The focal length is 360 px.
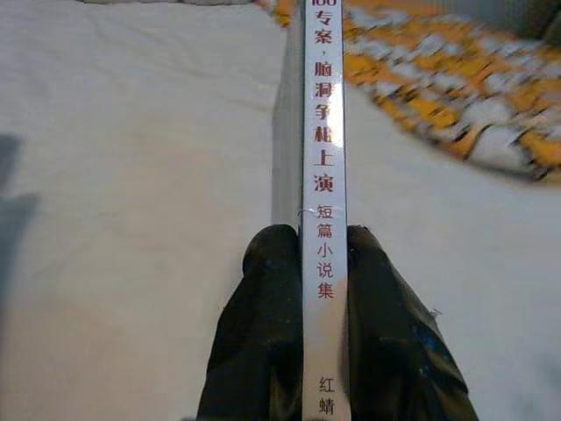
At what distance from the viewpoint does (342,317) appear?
0.072 m

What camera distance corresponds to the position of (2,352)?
0.249 meters

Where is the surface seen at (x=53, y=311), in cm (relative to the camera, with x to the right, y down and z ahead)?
(-17.9, 7.7, 27.6)

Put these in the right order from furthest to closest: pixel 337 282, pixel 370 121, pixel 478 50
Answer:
pixel 478 50 > pixel 370 121 > pixel 337 282

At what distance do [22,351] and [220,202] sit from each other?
219 millimetres

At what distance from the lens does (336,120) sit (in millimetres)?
87

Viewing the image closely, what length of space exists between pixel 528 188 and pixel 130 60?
0.691 meters

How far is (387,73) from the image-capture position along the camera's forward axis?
0.777 metres

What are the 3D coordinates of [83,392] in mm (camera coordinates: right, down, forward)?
(-136, 121, 240)

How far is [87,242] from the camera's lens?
0.329 metres

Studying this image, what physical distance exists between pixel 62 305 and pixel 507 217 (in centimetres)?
52.7

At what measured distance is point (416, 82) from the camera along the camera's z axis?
765 millimetres

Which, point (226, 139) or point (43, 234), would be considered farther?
point (226, 139)

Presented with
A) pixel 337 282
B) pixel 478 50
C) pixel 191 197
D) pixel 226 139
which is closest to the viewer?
pixel 337 282

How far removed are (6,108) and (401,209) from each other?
1.722ft

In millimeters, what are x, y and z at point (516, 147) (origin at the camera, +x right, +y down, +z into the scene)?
(358, -101, 553)

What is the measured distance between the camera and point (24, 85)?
0.506m

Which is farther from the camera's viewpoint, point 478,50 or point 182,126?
point 478,50

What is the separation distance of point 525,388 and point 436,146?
38.2 cm

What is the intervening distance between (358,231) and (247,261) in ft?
0.092

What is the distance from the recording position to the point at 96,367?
25.3cm

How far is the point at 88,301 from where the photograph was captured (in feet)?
0.943

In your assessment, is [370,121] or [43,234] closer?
[43,234]
